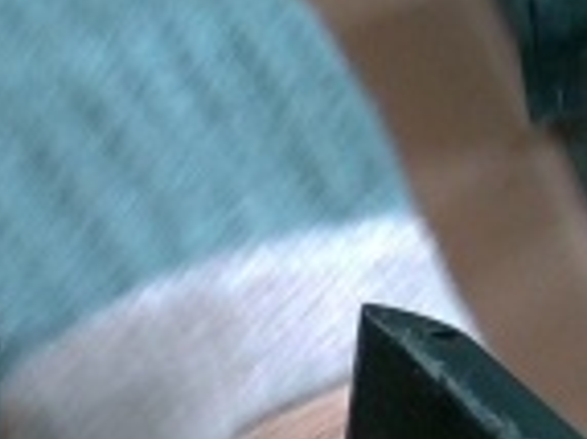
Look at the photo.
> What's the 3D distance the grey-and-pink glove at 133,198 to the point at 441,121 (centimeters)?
9.8 centimetres
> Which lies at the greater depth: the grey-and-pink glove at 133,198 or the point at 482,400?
the grey-and-pink glove at 133,198
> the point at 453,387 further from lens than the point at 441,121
no
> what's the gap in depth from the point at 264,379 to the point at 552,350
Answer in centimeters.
7.0 centimetres
